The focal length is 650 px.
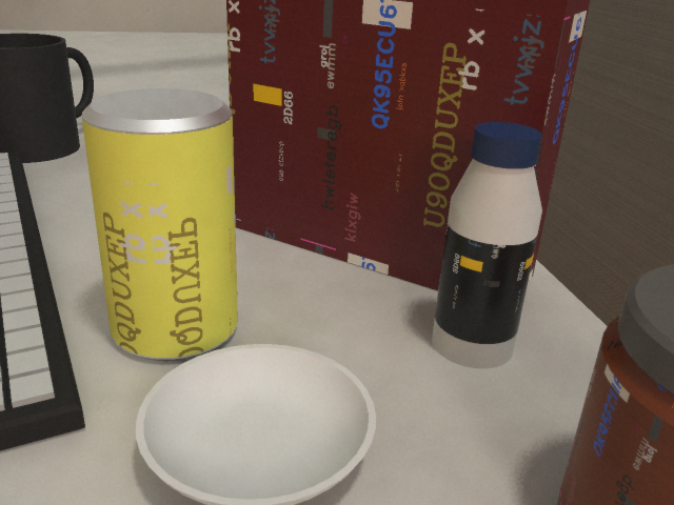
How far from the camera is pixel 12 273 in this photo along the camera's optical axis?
1.178 feet

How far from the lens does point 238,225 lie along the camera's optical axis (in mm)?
463

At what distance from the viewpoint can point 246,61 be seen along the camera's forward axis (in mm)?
406

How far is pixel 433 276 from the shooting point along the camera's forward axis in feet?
1.293

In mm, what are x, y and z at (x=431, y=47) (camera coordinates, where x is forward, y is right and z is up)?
(342, 50, 108)

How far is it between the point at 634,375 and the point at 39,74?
52.2 centimetres

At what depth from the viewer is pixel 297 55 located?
386mm

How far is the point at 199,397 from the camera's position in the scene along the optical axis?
0.935ft

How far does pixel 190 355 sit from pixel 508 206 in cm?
16.8

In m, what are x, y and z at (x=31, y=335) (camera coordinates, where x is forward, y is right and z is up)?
(0.307, -0.145, -0.039)

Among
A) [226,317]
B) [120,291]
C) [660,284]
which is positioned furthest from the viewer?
[226,317]

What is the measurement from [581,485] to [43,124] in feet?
1.693

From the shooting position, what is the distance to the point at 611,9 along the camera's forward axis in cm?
82.7

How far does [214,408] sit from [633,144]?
69.6cm

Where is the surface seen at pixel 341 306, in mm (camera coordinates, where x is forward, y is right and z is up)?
(376, 3, -32)

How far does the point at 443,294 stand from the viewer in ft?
1.067

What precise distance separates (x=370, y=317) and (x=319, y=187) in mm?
96

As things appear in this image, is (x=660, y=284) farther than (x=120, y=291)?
No

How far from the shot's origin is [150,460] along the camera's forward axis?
235 millimetres

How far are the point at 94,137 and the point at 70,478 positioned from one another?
0.456 ft

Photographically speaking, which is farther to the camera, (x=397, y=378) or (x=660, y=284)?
(x=397, y=378)

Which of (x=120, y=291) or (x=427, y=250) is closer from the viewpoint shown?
(x=120, y=291)

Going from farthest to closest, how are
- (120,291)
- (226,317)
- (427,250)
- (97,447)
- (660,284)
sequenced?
(427,250) > (226,317) > (120,291) > (97,447) > (660,284)
